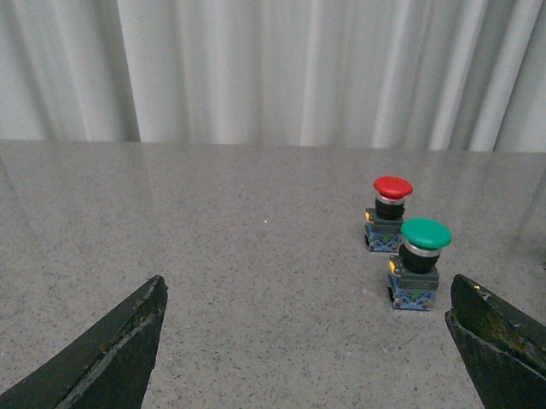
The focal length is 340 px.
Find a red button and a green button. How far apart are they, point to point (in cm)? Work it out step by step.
Red button: pixel (393, 187), depth ≈ 33.4 cm
Green button: pixel (425, 233), depth ≈ 26.4 cm
Gap across the image ≈ 4.0 cm
Depth gap = 33.4 − 26.4 = 7.0 cm
Total distance = √(gap across the image² + depth gap²) = √(4.0² + 7.0²) = 8.1 cm
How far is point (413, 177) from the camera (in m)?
0.538
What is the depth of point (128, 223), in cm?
40.4
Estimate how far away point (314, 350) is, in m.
0.252
